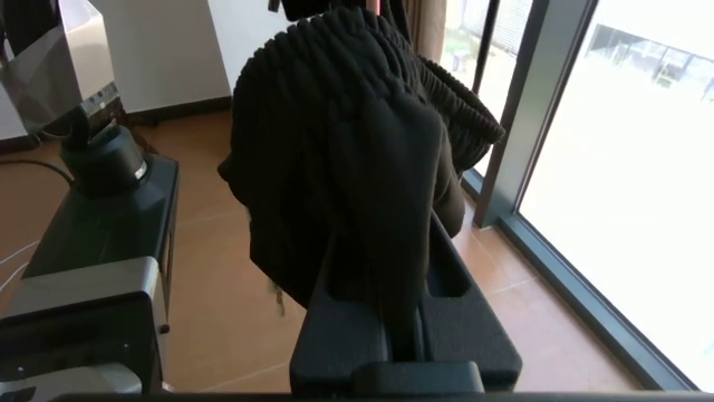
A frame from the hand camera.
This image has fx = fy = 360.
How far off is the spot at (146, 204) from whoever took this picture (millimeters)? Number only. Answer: 490
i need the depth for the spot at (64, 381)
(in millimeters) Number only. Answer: 327
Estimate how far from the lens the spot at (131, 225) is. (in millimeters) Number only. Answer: 463
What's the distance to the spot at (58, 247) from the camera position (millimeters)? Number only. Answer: 440
